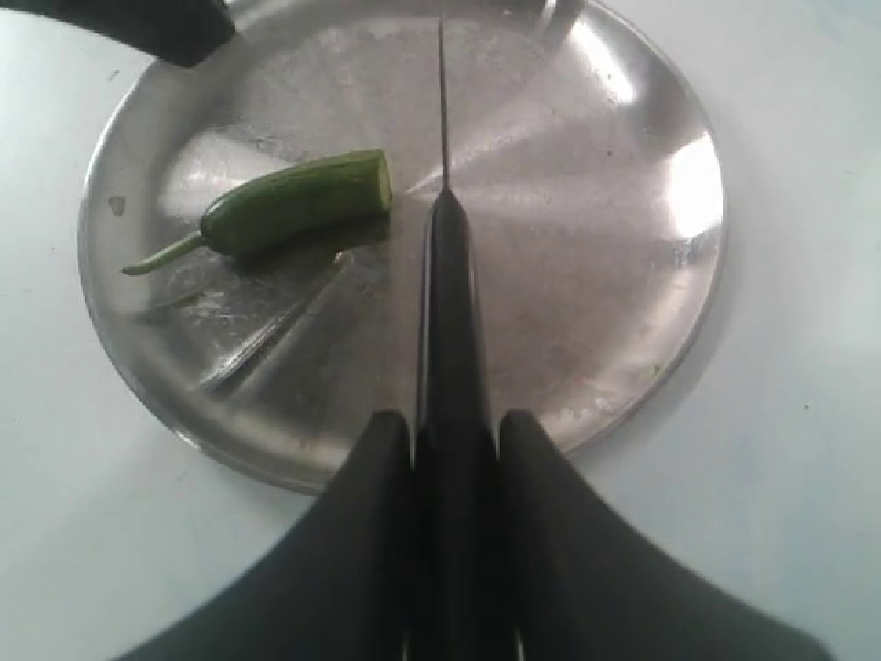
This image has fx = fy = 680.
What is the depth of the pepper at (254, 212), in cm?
29.7
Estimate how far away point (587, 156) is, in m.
0.305
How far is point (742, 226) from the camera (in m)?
0.290
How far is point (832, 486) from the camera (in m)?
0.239
